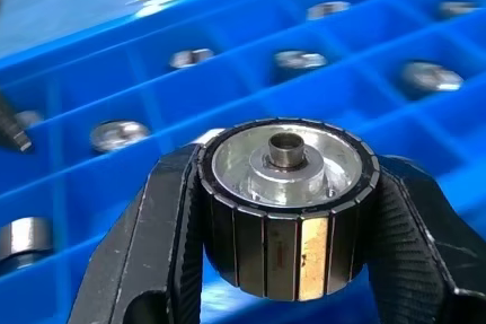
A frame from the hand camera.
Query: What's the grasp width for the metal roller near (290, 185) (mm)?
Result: 29mm
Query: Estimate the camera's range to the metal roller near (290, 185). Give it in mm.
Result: 78mm
